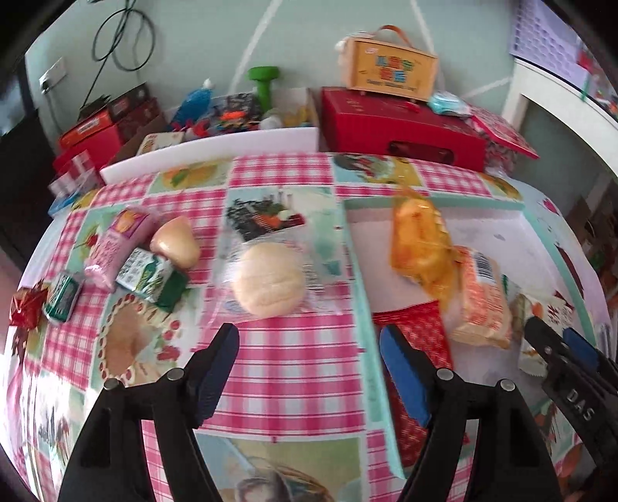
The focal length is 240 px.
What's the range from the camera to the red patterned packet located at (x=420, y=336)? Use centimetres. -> 15.7 centimetres from the camera.
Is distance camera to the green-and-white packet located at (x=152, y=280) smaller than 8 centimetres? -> No.
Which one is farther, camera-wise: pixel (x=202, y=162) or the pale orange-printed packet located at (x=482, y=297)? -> Pixel (x=202, y=162), it's more distant.
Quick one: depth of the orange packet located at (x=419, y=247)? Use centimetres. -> 17.2 centimetres, roughly.
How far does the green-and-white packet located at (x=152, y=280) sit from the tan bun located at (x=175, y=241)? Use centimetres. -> Close to 4.1 centimetres.
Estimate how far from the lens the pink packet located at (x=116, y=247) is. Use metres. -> The depth is 0.185 metres.
